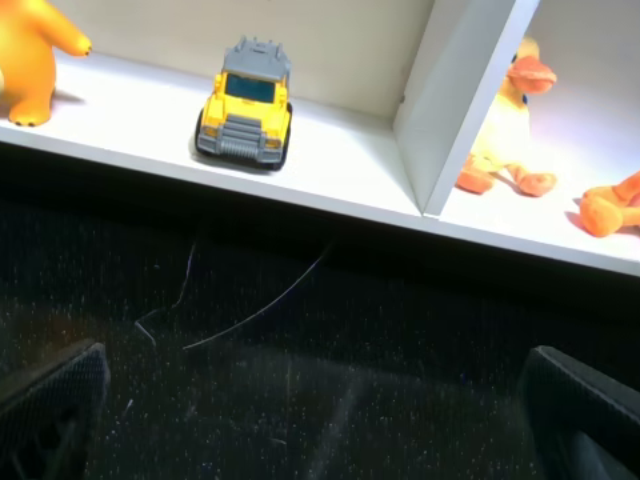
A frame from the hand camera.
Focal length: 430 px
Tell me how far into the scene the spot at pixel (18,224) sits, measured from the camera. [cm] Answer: around 32.8 centimetres
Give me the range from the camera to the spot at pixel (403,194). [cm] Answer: around 32.5 centimetres
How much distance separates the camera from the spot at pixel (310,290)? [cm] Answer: around 35.1 centimetres
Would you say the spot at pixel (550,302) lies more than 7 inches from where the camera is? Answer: yes
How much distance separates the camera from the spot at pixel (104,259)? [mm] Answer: around 321 millimetres
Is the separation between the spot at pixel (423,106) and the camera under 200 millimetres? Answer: no
